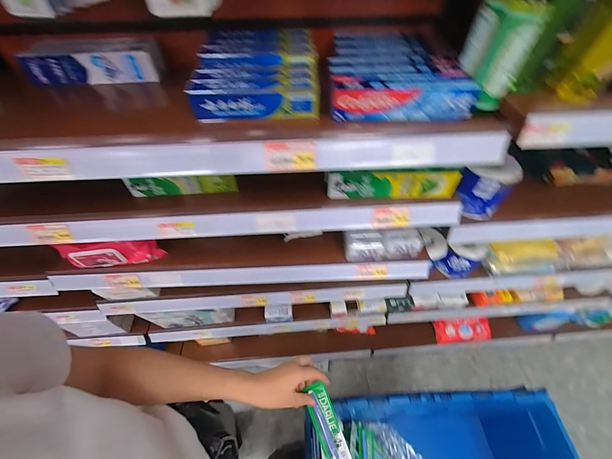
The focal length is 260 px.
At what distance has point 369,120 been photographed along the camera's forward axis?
40.1cm

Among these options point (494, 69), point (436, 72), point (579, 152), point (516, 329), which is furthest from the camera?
point (516, 329)

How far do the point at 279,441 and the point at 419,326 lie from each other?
2.608 feet

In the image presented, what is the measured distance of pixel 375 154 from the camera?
38.8cm

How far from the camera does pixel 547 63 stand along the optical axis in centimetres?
37.6

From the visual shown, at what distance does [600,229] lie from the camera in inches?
23.14

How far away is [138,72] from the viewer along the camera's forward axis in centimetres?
43.9

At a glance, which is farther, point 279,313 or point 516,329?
point 516,329

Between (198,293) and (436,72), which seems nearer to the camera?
(436,72)

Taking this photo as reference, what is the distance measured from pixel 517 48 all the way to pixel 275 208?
40.7 centimetres

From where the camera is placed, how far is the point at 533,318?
1153 mm

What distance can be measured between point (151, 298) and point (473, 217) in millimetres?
830

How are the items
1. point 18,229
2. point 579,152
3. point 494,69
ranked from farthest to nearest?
point 579,152 → point 18,229 → point 494,69

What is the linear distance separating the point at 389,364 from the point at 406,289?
2.452 feet

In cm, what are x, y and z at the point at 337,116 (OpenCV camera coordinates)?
(4.6, -16.9, 39.2)

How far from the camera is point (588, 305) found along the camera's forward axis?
1.041 metres

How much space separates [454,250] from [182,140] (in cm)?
70.9

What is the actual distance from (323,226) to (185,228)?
0.253 m

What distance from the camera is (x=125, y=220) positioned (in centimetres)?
46.3

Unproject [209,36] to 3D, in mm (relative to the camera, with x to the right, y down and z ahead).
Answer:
(-162, -325, 443)

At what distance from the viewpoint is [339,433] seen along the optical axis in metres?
0.466

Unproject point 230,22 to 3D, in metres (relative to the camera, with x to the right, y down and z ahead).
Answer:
(-0.123, -0.339, 0.432)

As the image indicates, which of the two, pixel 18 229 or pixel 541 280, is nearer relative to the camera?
pixel 18 229
